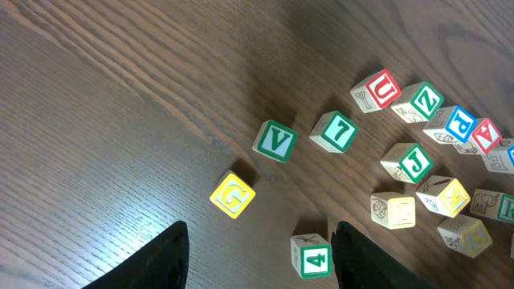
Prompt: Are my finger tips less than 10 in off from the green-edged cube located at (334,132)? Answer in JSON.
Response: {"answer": true}

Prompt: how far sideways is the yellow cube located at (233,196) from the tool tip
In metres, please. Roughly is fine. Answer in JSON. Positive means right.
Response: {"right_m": -0.02}

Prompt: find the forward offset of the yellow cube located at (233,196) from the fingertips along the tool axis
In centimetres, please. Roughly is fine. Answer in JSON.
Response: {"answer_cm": 11}

